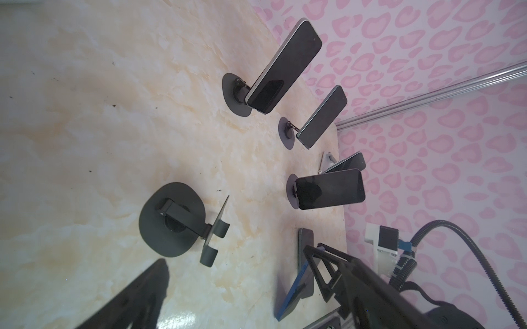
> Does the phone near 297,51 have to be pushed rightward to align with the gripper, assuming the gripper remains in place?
no
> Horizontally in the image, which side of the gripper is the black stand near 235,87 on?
left
